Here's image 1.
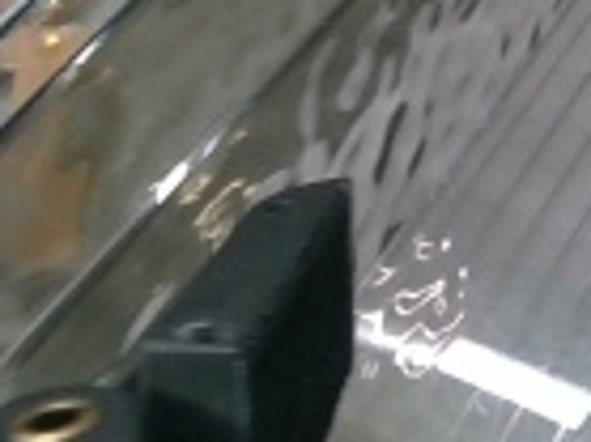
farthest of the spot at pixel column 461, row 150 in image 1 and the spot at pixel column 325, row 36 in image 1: the spot at pixel column 461, row 150 in image 1
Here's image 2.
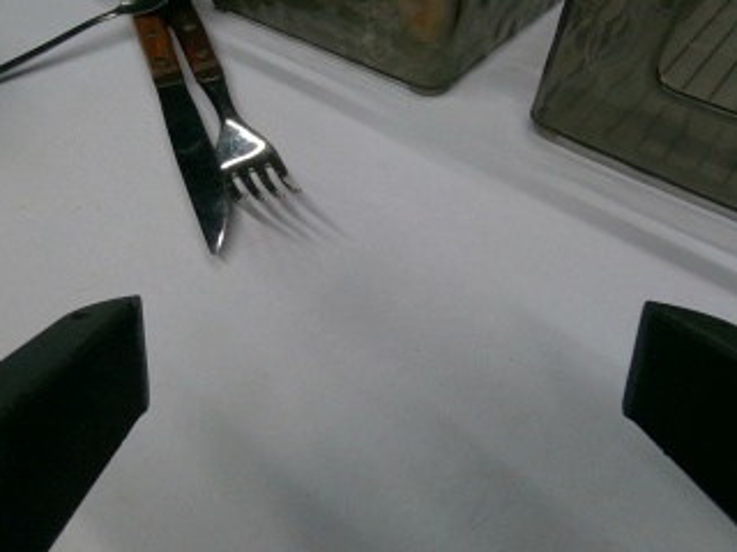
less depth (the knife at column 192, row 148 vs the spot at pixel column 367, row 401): the spot at pixel column 367, row 401
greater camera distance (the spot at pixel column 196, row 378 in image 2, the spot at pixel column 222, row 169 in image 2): the spot at pixel column 222, row 169 in image 2
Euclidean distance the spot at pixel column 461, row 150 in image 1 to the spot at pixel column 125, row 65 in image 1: 88 mm
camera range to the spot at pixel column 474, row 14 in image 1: 215 mm
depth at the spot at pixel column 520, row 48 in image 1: 239 mm
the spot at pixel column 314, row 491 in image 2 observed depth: 118 mm
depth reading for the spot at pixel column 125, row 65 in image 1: 189 mm
